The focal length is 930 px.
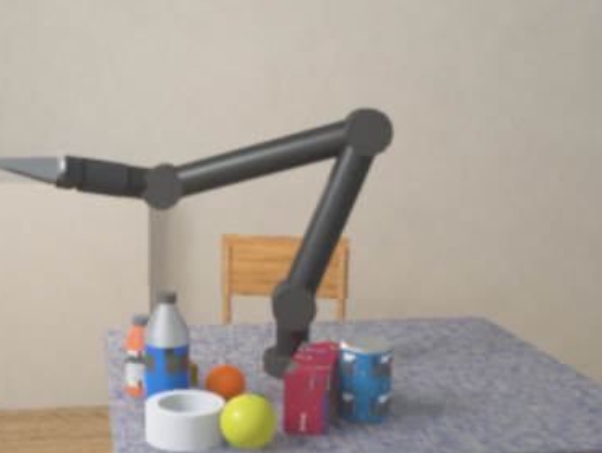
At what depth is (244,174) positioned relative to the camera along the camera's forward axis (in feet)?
5.019

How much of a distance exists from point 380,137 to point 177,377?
1.591 feet

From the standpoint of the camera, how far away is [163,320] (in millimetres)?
1293

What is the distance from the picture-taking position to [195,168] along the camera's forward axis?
61.01 inches

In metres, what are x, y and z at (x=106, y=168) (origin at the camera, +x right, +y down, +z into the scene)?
(-0.321, -0.097, 1.522)

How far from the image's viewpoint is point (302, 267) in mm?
1493

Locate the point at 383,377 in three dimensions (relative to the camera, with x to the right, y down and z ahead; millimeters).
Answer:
(116, 212, 1302)

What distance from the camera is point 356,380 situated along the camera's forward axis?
1298 millimetres

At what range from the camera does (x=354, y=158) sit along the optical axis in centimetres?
146.9

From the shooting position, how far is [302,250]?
1.497m

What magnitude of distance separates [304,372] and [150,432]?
222 millimetres

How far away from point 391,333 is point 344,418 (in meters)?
0.509

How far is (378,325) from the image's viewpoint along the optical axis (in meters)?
1.868

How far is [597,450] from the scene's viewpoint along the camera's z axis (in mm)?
1252

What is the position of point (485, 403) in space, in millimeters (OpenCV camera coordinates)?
(281, 269, 1416)
